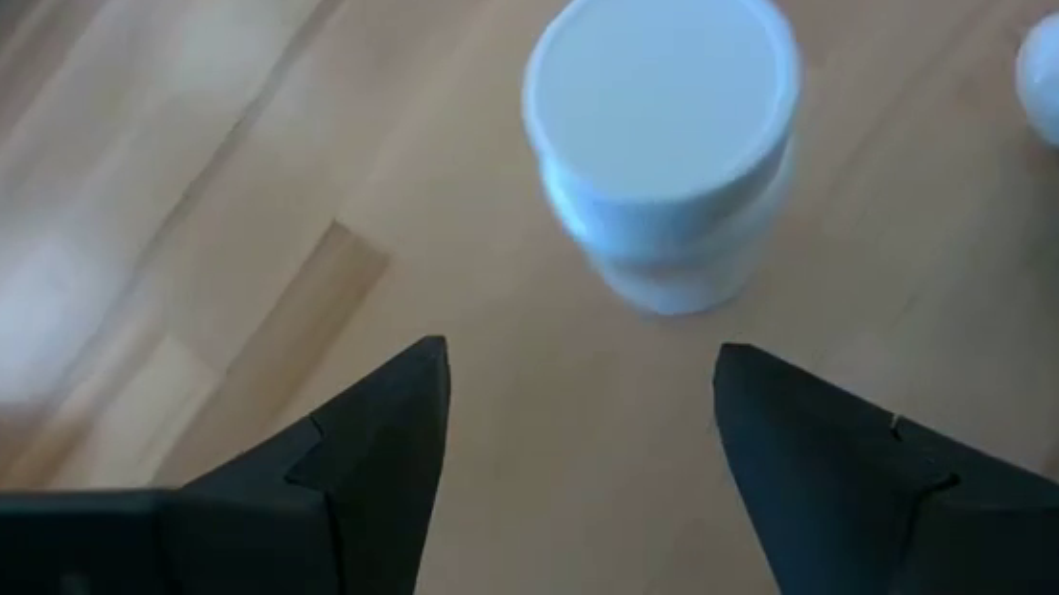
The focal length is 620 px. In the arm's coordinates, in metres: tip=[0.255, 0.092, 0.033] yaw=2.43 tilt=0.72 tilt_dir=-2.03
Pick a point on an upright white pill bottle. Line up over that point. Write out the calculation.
Upright white pill bottle: at (662, 123)
Where the gripper would land: (603, 390)
Error right in the image ≈ 0.016 m
Error up in the image ≈ 0.023 m
Image right, in the arm's axes = (cos(yaw), sin(yaw)) = (cos(2.43), sin(2.43)) = (-0.757, 0.653)
Image up, in the arm's axes = (-sin(yaw), cos(yaw)) = (-0.653, -0.757)
Move = error right * image right + error up * image up = 0.016 * (-0.757, 0.653) + 0.023 * (-0.653, -0.757) = (-0.027, -0.007) m
Target = tip + move = (0.255, 0.092) + (-0.027, -0.007) = (0.228, 0.085) m
Length of the move = sqrt((-0.027)^2 + (-0.007)^2) = 0.028 m
Lined up already (within 0.02 m)? 0.028 >= 0.02, so no
